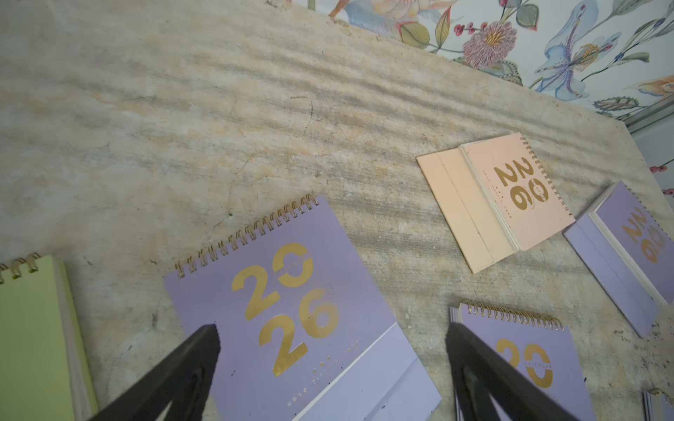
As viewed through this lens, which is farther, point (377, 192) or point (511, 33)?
point (511, 33)

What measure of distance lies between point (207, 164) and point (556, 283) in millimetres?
447

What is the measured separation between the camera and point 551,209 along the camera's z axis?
0.343m

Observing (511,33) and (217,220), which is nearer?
(217,220)

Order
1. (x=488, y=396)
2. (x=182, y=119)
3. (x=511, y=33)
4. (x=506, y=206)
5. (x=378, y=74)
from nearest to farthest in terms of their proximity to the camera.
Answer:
(x=488, y=396)
(x=182, y=119)
(x=506, y=206)
(x=378, y=74)
(x=511, y=33)

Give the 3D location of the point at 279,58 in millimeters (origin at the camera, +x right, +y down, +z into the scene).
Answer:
(-72, -185, 316)

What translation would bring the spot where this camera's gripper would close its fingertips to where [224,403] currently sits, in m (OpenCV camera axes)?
(-0.076, 0.079, 0.069)

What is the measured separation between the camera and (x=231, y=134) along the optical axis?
0.837 ft

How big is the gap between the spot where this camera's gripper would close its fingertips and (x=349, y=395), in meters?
0.140

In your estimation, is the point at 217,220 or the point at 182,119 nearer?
the point at 217,220

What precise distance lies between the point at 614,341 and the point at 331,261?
0.387m

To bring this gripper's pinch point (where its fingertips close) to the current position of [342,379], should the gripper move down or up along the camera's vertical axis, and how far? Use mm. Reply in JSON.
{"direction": "down", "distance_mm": 86}

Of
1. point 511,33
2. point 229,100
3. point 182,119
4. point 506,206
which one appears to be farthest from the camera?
point 511,33

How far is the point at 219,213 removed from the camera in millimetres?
223

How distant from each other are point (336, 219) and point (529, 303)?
0.259m

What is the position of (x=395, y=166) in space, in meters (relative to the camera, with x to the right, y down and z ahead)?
(0.080, -0.047, 0.304)

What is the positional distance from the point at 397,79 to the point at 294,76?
0.537ft

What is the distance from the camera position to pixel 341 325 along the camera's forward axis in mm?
206

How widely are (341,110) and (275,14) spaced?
0.176 metres

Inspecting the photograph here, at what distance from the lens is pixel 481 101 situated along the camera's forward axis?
16.31 inches

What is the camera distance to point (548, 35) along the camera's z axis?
41.8 cm

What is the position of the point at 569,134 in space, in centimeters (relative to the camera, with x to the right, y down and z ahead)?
(45.9, -13.0, 45.9)

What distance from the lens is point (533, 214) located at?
0.326 m

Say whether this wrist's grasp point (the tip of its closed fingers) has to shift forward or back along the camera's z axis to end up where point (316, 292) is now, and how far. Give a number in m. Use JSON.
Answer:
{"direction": "forward", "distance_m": 0.115}

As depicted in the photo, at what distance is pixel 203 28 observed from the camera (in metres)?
0.298

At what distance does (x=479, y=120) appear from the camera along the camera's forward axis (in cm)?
39.3

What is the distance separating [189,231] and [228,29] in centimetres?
25.8
